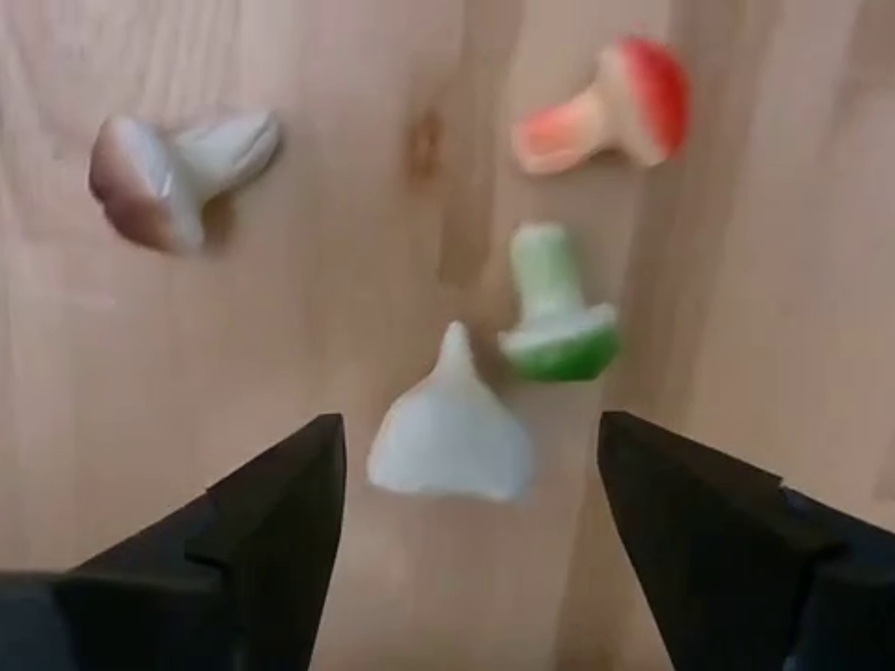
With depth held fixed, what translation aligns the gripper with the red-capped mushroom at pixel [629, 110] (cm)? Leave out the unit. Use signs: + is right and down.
+3.2, -5.8

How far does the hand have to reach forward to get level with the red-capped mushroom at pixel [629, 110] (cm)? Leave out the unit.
3.0

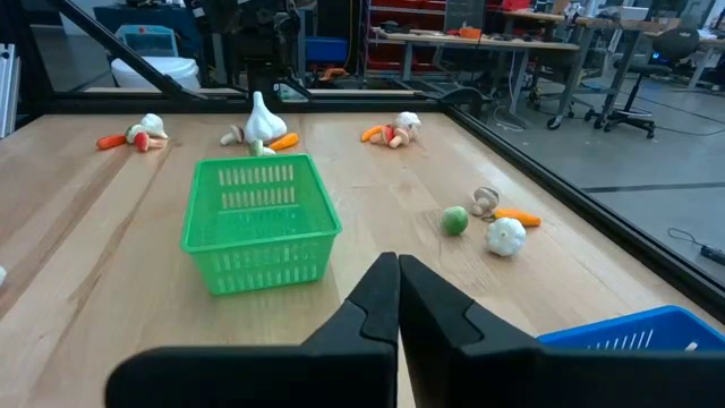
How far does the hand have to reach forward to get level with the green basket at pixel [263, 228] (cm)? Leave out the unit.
23.8

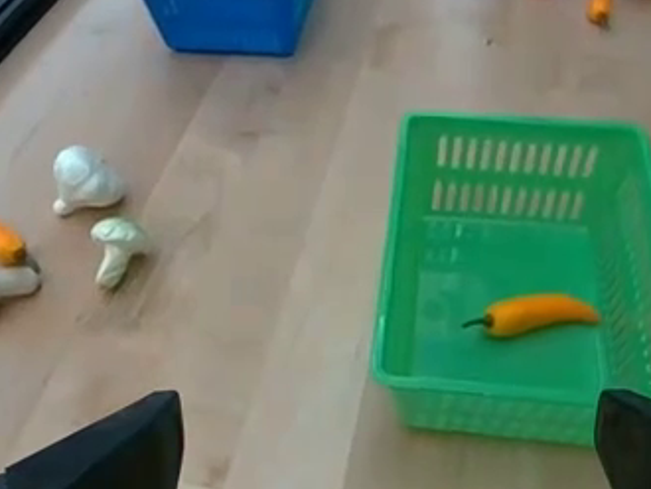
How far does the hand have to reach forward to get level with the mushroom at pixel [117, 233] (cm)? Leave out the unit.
20.7

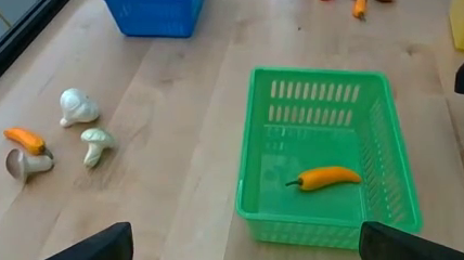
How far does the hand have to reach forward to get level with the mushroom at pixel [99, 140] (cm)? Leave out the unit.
20.7

